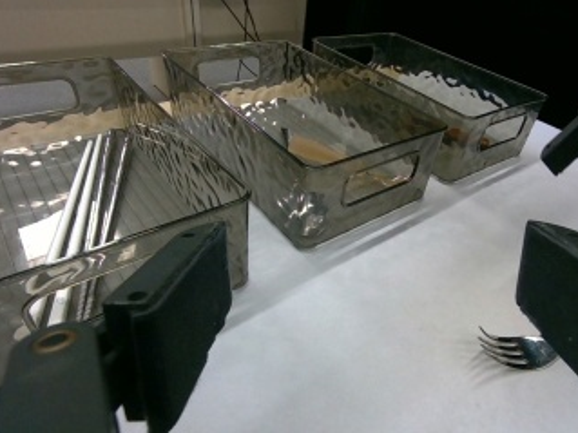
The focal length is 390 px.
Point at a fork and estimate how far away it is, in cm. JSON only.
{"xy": [520, 352], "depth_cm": 25.8}
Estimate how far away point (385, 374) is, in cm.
23.5
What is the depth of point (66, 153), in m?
0.366
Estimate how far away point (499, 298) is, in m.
0.297
